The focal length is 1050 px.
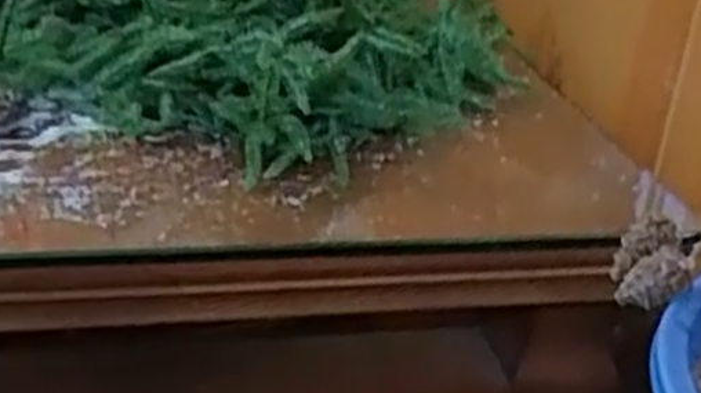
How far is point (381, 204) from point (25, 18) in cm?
36.3

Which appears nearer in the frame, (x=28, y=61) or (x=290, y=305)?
(x=290, y=305)

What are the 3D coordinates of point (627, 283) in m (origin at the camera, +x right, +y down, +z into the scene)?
(0.128, 0.040, 0.481)

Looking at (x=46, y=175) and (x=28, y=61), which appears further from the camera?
(x=28, y=61)

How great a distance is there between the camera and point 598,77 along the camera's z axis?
4.032 feet

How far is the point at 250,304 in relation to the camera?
66.1 cm

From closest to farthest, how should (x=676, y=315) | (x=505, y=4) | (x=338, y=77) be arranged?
(x=676, y=315), (x=338, y=77), (x=505, y=4)

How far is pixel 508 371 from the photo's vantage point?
769mm

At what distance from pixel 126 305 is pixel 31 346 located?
0.138m

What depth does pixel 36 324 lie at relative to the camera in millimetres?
629

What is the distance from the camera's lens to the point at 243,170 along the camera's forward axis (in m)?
0.709

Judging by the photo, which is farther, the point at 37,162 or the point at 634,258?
the point at 37,162

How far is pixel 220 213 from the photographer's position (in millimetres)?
672

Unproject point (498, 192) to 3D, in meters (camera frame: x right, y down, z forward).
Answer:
(0.112, -0.003, 0.790)

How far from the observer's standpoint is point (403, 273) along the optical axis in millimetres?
671

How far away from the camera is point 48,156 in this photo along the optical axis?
711 mm

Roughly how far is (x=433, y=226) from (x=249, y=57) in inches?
6.89

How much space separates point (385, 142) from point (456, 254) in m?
0.135

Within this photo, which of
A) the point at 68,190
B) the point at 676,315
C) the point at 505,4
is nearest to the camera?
the point at 676,315

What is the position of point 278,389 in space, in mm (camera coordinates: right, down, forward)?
(-52, 138, 750)

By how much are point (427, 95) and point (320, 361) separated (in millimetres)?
222

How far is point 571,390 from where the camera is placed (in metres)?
0.766

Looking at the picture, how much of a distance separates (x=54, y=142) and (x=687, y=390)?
1.574 ft
